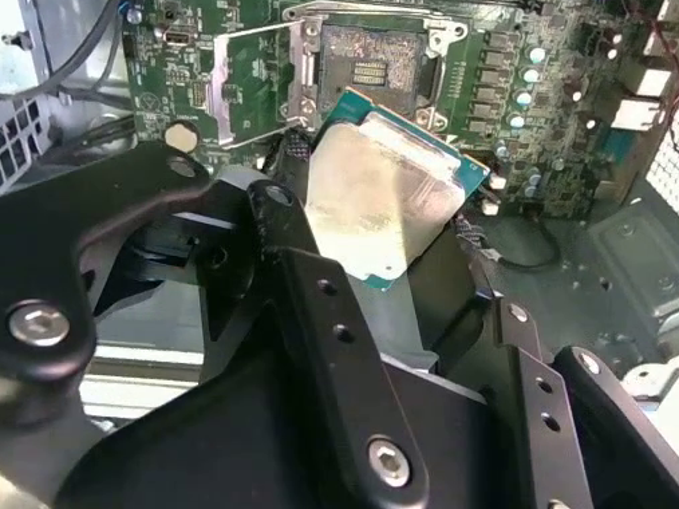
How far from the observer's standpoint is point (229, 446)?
0.063 metres

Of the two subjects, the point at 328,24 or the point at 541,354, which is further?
the point at 328,24

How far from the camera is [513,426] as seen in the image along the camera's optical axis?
0.270ft

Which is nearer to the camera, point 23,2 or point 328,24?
point 23,2

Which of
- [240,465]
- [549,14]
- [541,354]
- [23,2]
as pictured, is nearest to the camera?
[240,465]

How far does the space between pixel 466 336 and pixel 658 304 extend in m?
0.183

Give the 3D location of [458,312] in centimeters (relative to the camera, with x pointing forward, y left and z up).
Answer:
(12.7, -2.8, -1.4)

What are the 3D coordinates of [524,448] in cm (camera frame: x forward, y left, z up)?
(7.7, -2.6, -2.8)

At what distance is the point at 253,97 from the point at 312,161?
0.655ft

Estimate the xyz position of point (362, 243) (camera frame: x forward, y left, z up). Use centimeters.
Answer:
(15.2, -0.6, 0.3)

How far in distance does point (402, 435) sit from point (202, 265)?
0.057 meters

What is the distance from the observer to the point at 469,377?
108 mm

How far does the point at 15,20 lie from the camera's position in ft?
0.701

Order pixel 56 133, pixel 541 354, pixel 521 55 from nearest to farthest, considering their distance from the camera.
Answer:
pixel 541 354
pixel 521 55
pixel 56 133

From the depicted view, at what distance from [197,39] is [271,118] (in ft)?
0.203

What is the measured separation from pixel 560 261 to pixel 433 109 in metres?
0.123

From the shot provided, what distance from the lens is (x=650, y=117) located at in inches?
11.41

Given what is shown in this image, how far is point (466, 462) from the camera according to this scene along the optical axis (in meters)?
0.078

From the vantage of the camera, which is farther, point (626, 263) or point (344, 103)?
point (626, 263)

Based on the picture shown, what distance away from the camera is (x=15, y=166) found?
12.19 inches

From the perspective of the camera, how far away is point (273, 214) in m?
0.104

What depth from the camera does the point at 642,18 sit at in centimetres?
27.9

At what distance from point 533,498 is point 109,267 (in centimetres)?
7.2
